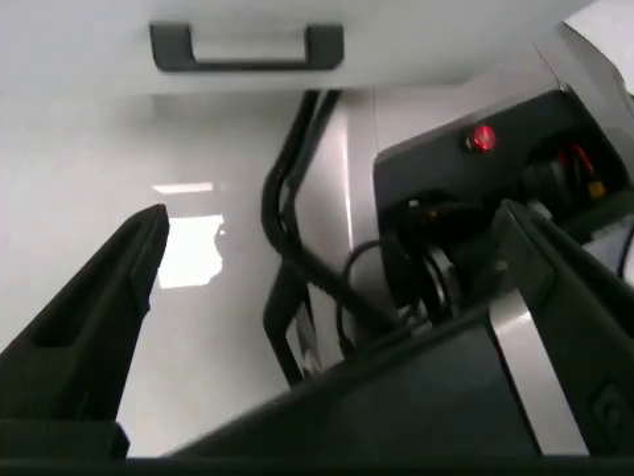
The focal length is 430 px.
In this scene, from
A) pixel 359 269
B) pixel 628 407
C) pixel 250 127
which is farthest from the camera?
pixel 250 127

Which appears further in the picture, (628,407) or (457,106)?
(457,106)

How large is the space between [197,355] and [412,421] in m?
0.46

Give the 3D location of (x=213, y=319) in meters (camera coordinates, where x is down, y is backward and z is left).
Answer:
(0.120, -0.626, 0.152)

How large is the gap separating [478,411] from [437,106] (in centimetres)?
32.3

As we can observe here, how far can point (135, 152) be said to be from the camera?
1.915 feet

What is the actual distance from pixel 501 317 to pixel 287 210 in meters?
0.28

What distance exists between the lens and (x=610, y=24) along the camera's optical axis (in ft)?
2.25

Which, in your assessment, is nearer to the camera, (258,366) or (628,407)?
(628,407)

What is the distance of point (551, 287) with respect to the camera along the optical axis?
103 millimetres

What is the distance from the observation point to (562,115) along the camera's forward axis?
1.621ft

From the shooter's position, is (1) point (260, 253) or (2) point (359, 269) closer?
(2) point (359, 269)

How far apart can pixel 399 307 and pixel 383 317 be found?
38mm

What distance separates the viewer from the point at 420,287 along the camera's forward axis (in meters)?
0.50

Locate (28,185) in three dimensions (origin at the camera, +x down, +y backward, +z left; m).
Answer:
(-0.069, -0.561, 0.384)

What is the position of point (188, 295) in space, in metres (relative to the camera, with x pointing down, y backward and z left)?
(0.083, -0.615, 0.185)

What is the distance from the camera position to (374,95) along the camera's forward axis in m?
0.44

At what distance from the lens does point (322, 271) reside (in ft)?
1.44

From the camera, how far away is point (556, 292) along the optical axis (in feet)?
0.33

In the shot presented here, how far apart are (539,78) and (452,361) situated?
390 millimetres

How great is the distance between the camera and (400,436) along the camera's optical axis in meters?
0.23

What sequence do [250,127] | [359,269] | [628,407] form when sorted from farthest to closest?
[250,127], [359,269], [628,407]

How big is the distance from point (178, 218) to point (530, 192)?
18.00 inches
